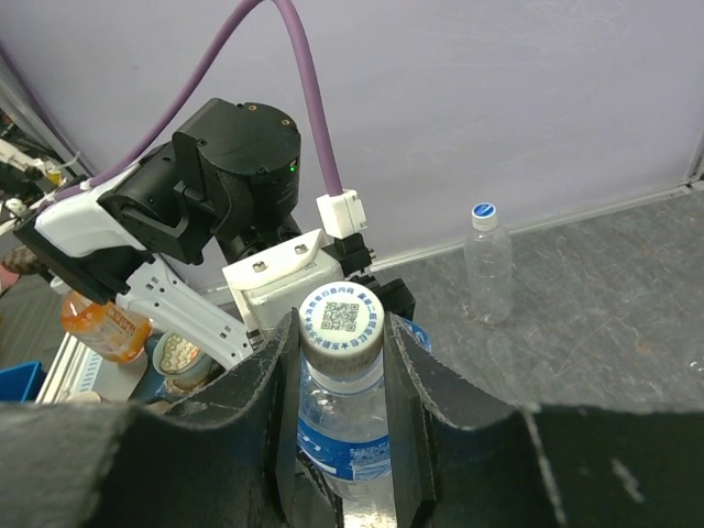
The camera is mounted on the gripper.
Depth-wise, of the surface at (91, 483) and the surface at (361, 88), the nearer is the surface at (91, 483).
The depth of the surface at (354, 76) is 62 cm.
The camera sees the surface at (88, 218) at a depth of 37 cm.
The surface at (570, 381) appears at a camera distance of 58 cm.
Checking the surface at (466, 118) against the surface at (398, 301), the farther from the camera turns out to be the surface at (466, 118).
